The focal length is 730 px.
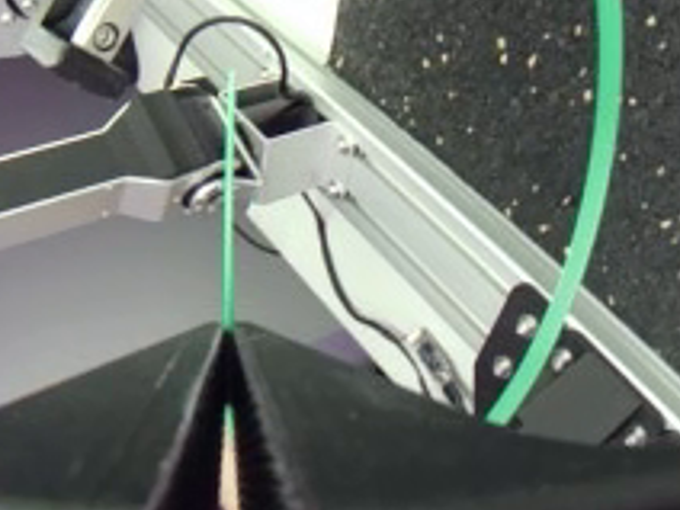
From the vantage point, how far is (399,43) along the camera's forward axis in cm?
45.6

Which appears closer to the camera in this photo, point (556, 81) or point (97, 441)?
point (97, 441)

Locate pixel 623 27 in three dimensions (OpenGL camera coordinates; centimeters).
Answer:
(13.8, 10.3, -31.8)

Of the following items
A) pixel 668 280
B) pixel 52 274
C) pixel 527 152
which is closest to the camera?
pixel 668 280

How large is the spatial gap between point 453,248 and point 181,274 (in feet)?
3.949

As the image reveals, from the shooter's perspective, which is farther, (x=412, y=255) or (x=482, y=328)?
(x=412, y=255)

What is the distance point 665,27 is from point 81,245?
138.8 centimetres

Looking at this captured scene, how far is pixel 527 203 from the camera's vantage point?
0.415 m

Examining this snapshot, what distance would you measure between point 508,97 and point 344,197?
0.529ft

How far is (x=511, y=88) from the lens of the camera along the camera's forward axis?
0.393m

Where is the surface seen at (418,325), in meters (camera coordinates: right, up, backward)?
(0.061, -0.055, -0.562)

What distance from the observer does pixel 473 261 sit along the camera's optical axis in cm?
43.8

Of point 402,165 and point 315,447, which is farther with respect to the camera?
point 402,165

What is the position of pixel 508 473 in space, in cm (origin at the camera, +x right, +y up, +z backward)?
(1.2, -1.5, -4.8)

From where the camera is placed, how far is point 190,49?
25.75 inches

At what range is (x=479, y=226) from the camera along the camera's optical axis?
0.429 m

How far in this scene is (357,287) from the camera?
0.622m

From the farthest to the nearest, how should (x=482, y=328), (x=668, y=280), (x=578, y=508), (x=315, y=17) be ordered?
1. (x=315, y=17)
2. (x=482, y=328)
3. (x=668, y=280)
4. (x=578, y=508)

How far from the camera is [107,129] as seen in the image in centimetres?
43.2

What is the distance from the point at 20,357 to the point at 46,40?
1298 millimetres

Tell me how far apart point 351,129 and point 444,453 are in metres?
0.445

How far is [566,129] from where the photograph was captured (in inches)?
14.68

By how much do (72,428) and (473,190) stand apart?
0.408 metres
